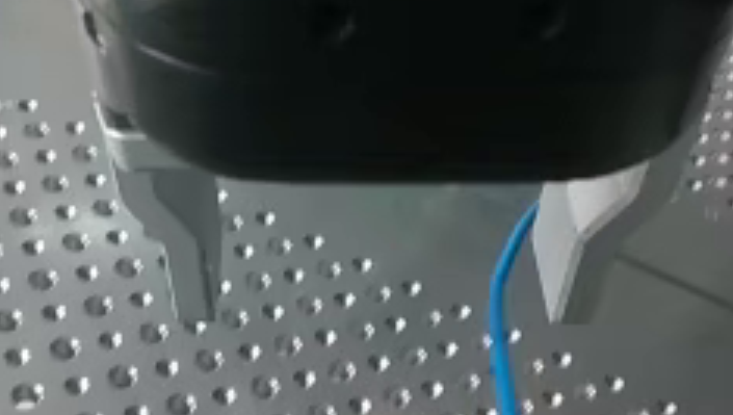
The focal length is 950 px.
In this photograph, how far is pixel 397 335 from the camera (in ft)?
1.084

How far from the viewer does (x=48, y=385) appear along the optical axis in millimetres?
275

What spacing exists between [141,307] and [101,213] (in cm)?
4.4

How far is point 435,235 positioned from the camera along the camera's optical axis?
14.63 inches

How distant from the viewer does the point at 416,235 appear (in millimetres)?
369

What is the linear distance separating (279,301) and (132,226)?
0.058 m

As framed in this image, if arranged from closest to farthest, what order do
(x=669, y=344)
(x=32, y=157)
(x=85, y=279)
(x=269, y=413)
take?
(x=269, y=413) → (x=85, y=279) → (x=32, y=157) → (x=669, y=344)

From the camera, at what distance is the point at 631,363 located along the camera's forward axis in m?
0.354

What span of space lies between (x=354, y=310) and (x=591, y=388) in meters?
0.089

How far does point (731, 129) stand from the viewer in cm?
49.1

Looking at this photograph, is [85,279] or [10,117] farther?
[10,117]

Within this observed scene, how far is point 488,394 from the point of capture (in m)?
0.323

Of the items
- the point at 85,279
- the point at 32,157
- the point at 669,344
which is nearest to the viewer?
the point at 85,279

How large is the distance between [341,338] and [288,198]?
0.219 feet

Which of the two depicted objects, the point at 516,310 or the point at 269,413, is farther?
the point at 516,310

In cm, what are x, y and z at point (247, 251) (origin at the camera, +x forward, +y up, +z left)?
(33.9, -1.6, 4.3)

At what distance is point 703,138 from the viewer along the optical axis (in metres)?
0.480

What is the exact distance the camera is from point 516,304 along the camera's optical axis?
35.8 cm

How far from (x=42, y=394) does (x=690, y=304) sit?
25.4 centimetres

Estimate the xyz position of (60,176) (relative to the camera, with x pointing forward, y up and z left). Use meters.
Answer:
(0.335, 0.011, 0.110)

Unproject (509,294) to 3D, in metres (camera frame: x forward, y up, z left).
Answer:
(0.361, -0.033, -0.054)

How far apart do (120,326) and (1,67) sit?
0.432 ft

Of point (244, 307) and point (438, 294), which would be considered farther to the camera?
point (438, 294)
